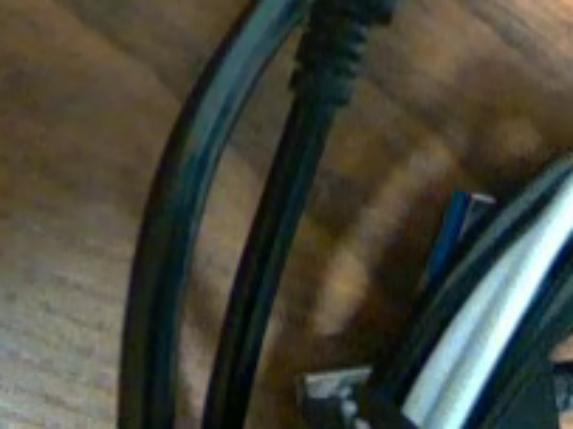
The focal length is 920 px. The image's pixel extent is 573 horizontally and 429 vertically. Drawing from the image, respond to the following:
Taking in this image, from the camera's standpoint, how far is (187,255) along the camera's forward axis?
3.87 inches

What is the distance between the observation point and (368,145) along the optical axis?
115mm

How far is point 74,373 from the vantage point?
4.21 inches

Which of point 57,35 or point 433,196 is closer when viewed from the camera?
point 57,35

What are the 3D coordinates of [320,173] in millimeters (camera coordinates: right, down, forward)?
(4, -5, 113)

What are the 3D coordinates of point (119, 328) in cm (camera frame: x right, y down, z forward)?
(-2.0, 1.3, 10.8)

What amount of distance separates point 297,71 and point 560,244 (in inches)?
1.55

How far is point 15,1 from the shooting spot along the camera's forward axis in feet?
0.292

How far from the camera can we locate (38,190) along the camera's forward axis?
0.097m

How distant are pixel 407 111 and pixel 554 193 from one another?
0.069 feet

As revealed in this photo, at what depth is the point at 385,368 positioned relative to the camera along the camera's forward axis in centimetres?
12.0

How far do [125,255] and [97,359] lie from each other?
0.52 inches

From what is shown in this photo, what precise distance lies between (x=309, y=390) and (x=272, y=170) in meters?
0.032

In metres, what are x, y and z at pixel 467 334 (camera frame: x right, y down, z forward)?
(0.021, 0.014, 0.116)

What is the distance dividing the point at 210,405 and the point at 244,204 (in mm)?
23

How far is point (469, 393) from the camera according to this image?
11.4 centimetres

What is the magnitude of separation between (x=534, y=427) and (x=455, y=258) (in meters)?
0.025

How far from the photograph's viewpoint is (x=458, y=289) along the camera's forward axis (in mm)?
119

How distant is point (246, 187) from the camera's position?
10.9cm
